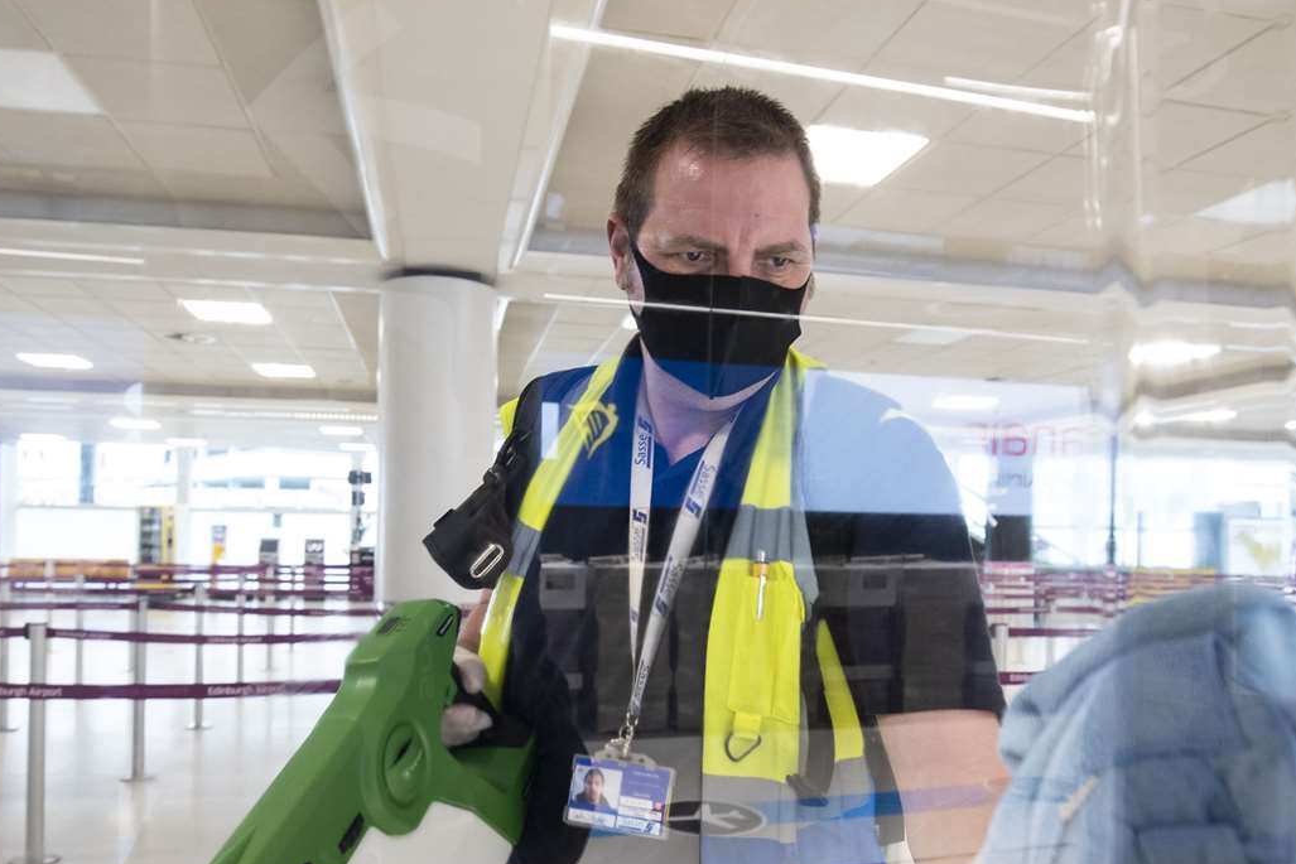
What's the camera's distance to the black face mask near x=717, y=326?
0.855m.
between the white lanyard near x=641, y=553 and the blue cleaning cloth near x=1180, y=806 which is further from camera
The white lanyard.
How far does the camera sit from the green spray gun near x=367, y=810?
0.728m.
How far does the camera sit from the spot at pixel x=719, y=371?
0.864m.
